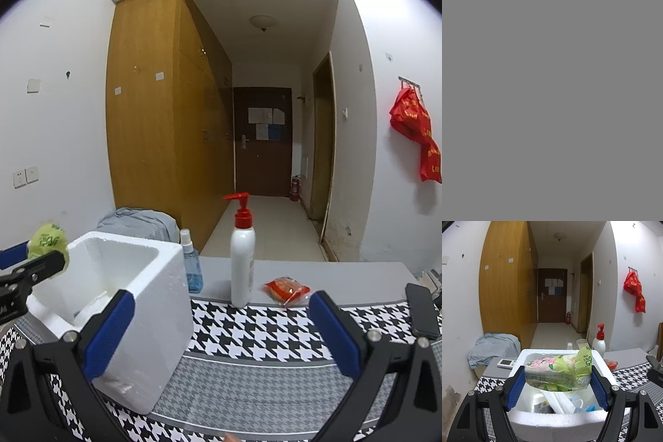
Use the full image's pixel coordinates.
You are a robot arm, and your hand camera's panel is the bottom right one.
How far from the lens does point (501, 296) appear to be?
3.857ft

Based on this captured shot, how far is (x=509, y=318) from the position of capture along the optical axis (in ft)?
4.223

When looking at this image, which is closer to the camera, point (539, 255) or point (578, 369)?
point (578, 369)

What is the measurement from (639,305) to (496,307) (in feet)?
6.533

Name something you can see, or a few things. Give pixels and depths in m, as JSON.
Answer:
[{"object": "green tissue pack", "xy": [556, 373], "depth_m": 0.098}, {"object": "white foam box", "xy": [556, 423], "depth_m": 0.080}, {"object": "white remote", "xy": [506, 363], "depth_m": 0.415}]

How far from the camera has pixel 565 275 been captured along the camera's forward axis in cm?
339.2

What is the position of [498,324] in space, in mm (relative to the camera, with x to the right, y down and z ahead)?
(-752, -101, 1303)

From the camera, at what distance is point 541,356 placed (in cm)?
23.0

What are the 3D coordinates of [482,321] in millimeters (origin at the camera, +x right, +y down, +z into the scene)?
(-1001, -159, 1267)

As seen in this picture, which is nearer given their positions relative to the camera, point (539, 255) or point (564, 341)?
point (564, 341)

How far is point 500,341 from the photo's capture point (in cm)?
117.9

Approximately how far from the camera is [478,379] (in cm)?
101.5

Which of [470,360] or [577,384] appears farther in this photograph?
[470,360]

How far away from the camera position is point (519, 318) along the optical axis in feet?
4.456

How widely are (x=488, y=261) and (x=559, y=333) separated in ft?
8.078

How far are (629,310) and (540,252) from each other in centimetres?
324.2

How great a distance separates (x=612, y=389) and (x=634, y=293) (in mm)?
1579

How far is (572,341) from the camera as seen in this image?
242.1cm
